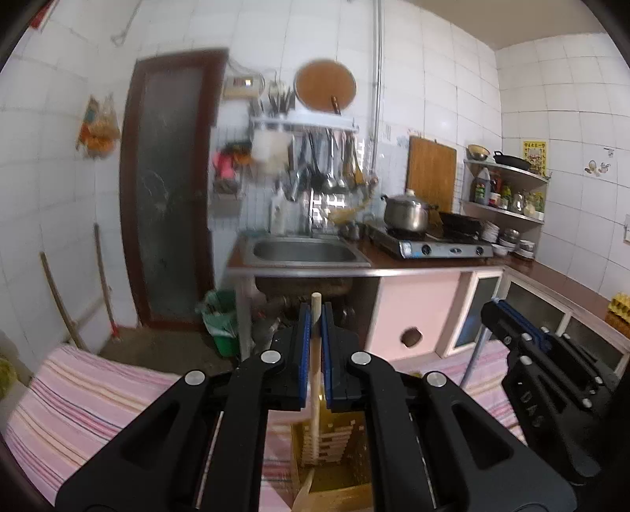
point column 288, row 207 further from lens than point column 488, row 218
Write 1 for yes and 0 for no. 0
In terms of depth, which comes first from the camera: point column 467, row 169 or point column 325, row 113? point column 325, row 113
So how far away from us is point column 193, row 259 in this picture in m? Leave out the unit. 1.38
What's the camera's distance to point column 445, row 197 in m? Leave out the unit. 1.53
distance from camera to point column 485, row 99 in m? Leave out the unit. 1.40
